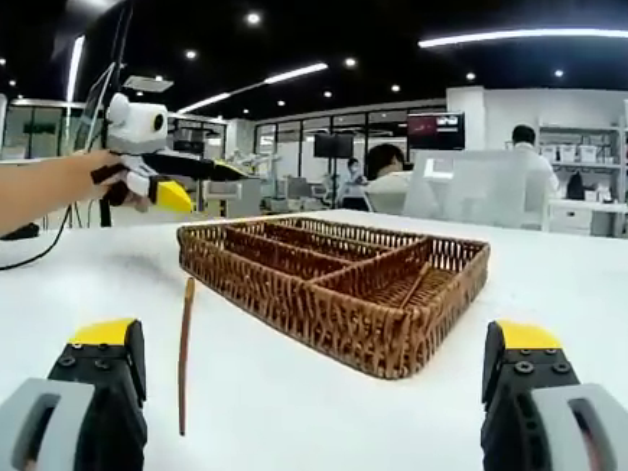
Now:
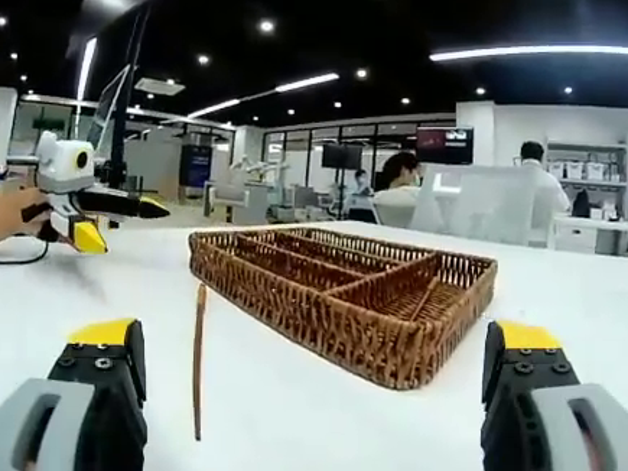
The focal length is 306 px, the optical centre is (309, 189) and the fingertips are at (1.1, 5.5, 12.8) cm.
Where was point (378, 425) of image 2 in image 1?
[367, 416]
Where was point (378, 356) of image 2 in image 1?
[366, 344]
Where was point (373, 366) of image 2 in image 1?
[361, 354]
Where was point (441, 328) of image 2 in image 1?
[429, 314]
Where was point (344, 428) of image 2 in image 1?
[331, 420]
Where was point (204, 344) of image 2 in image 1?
[191, 338]
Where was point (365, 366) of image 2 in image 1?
[353, 355]
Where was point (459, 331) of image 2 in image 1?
[450, 317]
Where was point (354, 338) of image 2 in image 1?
[340, 327]
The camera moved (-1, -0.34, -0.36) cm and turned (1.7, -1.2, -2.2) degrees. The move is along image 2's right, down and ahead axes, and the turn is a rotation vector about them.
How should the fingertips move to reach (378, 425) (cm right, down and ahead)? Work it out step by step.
Same point in image 1: (367, 416)
Lens distortion: too large to triangulate
Depth by eye ≈ 14.0 cm
Right of the camera ≈ 4.2 cm
Down from the camera ≈ 14.2 cm
From the fingertips = (right, down, depth) − fingertips = (4.2, 14.2, 14.0) − (1.1, 5.5, 12.8) = (3.1, 8.7, 1.2) cm
If I closed now, would that point be between the fingertips? no
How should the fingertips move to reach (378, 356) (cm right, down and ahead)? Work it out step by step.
Same point in image 1: (366, 344)
Lens distortion: too large to triangulate
Depth by eye ≈ 18.4 cm
Right of the camera ≈ 4.8 cm
Down from the camera ≈ 11.5 cm
From the fingertips = (right, down, depth) − fingertips = (4.8, 11.5, 18.4) − (1.1, 5.5, 12.8) = (3.7, 6.0, 5.6) cm
If I closed now, would that point be between the fingertips? no
